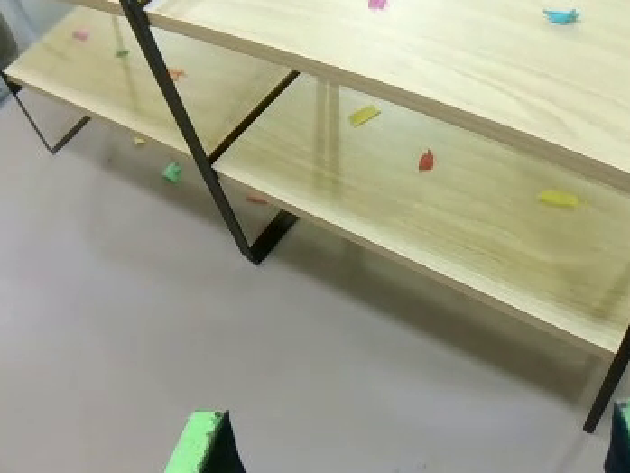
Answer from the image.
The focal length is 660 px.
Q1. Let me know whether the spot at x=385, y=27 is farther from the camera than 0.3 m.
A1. yes

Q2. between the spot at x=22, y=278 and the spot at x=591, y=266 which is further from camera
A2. the spot at x=22, y=278

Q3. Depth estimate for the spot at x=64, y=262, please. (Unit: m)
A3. 0.718 m

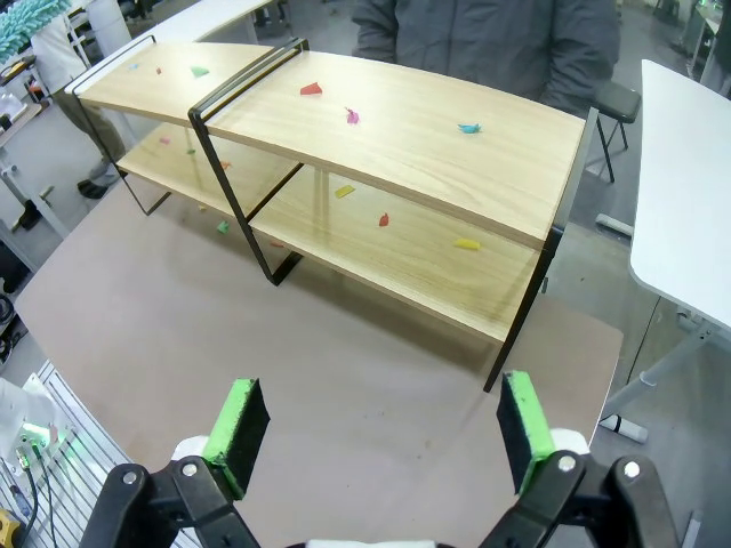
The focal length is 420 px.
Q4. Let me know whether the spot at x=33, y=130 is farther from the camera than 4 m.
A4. no

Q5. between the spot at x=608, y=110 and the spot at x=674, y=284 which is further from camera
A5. the spot at x=608, y=110

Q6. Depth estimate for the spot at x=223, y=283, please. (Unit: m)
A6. 0.666 m

